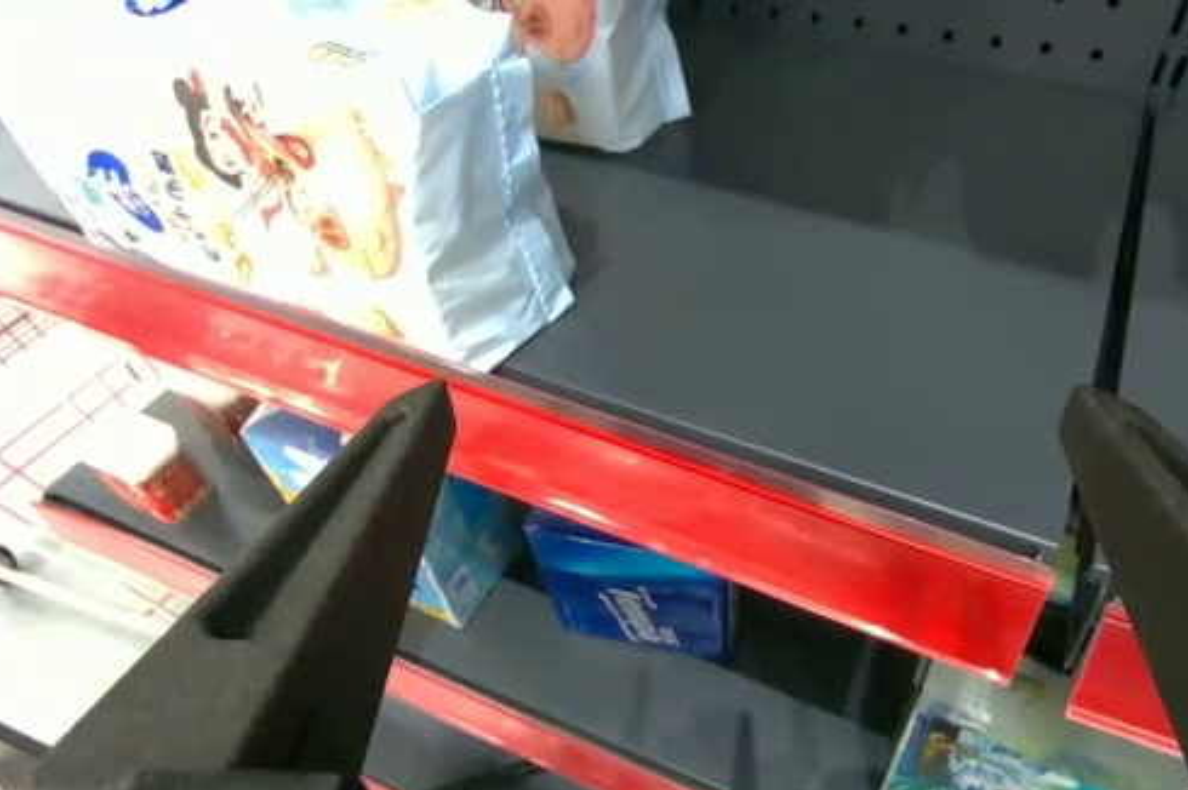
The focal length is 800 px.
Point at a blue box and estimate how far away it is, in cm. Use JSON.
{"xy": [629, 594], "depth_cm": 59.3}
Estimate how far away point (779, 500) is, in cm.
25.6
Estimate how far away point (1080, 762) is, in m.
0.40
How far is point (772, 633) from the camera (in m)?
0.66
